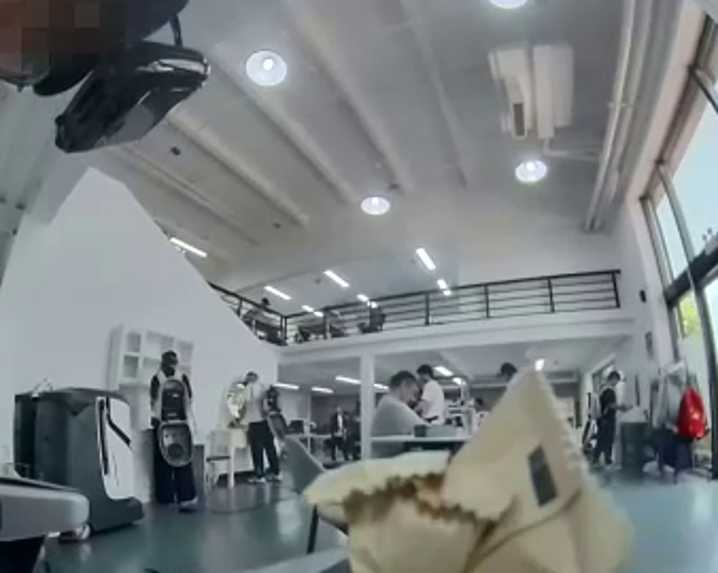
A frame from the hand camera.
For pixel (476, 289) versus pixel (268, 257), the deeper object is pixel (268, 257).
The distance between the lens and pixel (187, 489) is 2.9 m.
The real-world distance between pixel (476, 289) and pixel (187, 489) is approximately 6.1 m.
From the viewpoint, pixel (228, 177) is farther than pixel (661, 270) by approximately 3.5 m.
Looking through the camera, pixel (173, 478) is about 2.9 m away.
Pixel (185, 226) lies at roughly 8.7 m from the camera.
